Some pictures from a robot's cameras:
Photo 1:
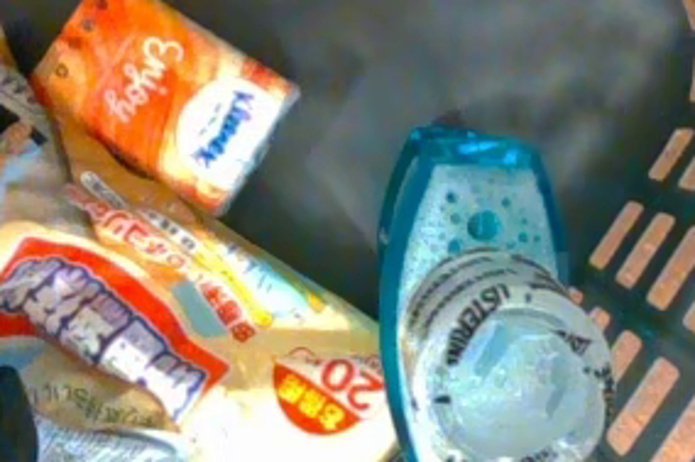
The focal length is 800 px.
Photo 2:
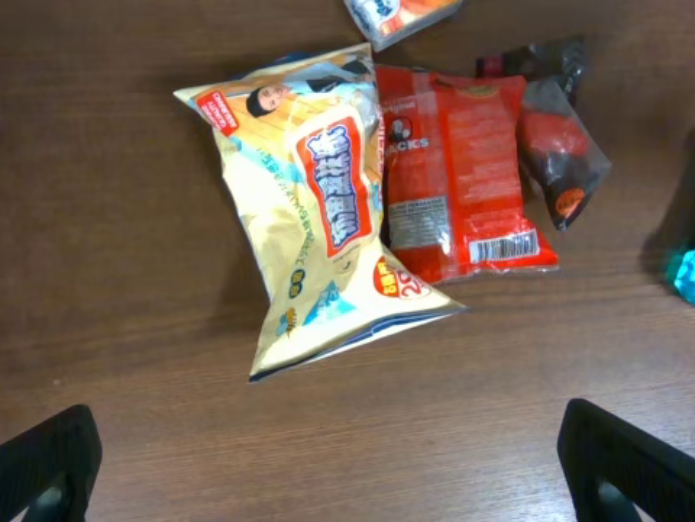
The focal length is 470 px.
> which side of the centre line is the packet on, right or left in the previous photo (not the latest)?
Left
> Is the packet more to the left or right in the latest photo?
Right
